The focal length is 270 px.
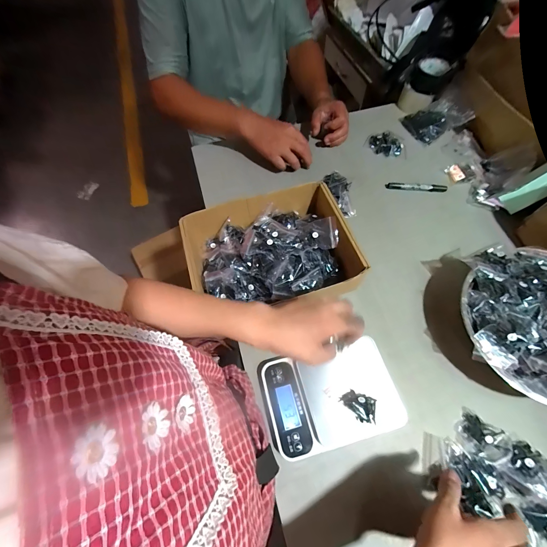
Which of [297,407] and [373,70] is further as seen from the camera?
[373,70]

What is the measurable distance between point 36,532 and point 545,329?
22.72 inches

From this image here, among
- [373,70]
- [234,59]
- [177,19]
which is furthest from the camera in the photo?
[373,70]

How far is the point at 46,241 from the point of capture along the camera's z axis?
0.26 metres

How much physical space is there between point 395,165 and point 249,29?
0.55 metres

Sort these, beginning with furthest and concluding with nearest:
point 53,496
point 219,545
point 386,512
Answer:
1. point 386,512
2. point 219,545
3. point 53,496

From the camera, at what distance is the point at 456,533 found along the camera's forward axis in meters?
0.27

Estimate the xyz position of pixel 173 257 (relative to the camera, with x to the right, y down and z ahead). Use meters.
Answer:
(-0.469, -0.077, 1.244)

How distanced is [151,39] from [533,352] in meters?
0.99

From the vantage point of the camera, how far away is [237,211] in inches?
20.65

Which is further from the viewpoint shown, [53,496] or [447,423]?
[447,423]

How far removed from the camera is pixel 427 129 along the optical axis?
680 mm

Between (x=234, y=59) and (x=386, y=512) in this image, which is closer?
(x=386, y=512)

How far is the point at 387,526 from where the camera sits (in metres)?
0.37

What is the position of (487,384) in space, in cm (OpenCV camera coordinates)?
(35.9, 18.7, 44.5)

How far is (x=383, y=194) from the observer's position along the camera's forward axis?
0.63 metres

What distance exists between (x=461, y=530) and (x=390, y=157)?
69.8 cm

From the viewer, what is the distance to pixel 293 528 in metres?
0.37

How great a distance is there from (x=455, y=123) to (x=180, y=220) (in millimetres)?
716

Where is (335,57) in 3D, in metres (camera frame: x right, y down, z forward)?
(0.250, -0.873, 1.070)

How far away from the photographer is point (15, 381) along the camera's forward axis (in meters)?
0.14

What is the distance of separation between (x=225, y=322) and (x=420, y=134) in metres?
0.70

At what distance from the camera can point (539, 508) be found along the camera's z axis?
0.36m
